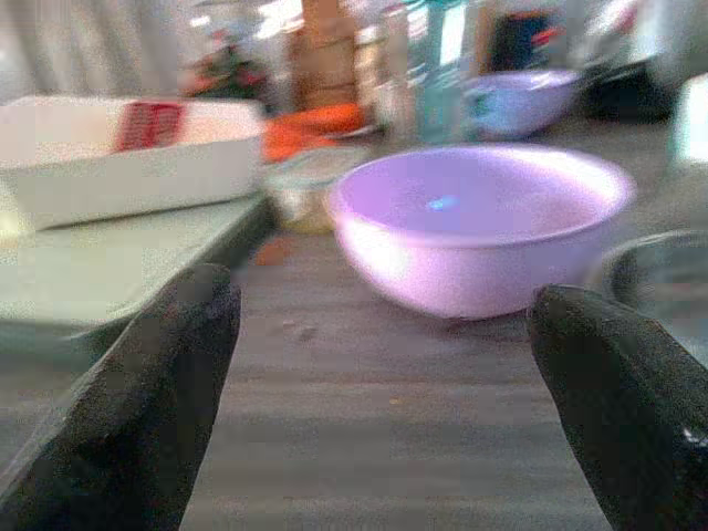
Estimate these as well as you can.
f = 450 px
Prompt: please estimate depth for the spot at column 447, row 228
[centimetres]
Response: The spot at column 447, row 228 sits about 27.4cm away.

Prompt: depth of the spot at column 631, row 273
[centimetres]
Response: The spot at column 631, row 273 sits about 20.8cm away.

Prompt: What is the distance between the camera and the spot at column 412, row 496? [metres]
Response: I'd estimate 0.150m.

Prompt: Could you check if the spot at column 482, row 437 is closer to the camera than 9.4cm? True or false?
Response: false

